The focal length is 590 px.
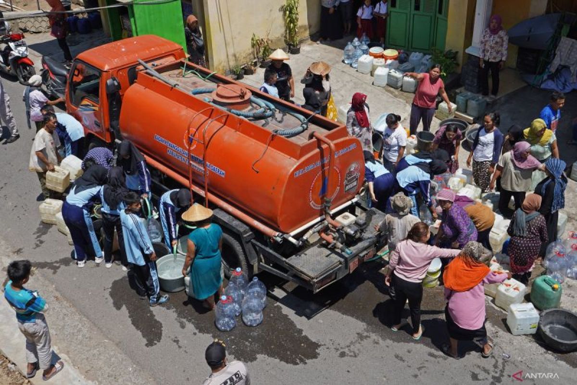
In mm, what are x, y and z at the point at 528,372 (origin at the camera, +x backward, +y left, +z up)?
(-6566, -2677, -2011)

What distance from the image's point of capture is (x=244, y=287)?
24.9ft

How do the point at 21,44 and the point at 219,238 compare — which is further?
the point at 21,44

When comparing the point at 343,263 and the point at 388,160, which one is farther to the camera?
the point at 388,160

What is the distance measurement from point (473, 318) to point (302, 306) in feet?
7.40

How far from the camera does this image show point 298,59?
48.6ft

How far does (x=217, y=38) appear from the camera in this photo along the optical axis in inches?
534

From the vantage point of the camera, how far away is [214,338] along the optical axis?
717 centimetres

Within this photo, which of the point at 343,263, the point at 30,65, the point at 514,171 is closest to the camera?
the point at 343,263

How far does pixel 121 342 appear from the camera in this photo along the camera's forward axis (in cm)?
714

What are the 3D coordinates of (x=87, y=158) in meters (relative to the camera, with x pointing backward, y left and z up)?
(-8.59, 2.94, 0.50)

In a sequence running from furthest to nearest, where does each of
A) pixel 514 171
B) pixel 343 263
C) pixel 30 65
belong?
pixel 30 65 > pixel 514 171 > pixel 343 263

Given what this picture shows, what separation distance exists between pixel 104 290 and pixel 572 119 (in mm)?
9088

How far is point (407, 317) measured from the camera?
24.2 feet

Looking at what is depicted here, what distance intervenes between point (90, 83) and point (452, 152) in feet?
19.5

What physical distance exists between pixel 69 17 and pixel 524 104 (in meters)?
12.6

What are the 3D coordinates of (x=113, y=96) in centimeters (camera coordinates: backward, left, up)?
(-928, 277, 151)

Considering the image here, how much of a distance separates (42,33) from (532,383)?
1596cm

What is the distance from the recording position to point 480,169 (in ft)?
30.6

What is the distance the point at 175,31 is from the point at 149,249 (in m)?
7.41

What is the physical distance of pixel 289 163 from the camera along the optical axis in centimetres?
679

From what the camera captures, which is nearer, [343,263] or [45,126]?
[343,263]

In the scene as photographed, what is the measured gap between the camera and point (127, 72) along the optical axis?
9281mm
